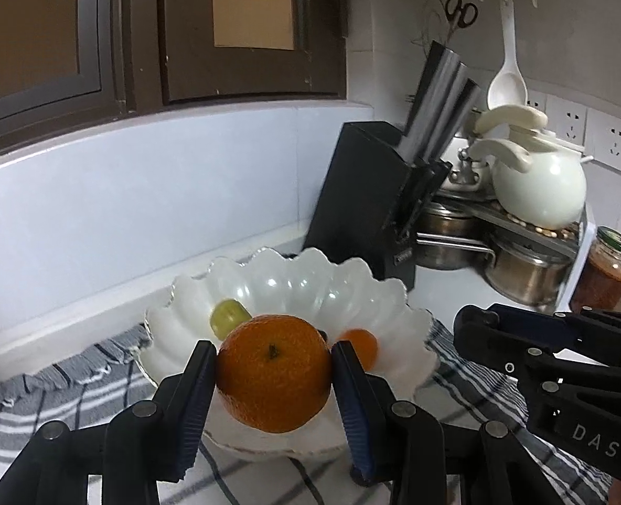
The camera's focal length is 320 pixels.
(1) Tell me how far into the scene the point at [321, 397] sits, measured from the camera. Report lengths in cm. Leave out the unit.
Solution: 10.8
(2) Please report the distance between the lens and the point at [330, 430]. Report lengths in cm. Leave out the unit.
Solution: 25.0
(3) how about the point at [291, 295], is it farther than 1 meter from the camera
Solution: Nope
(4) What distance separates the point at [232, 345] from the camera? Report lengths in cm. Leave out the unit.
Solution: 11.0
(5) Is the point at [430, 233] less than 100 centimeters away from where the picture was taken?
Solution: Yep
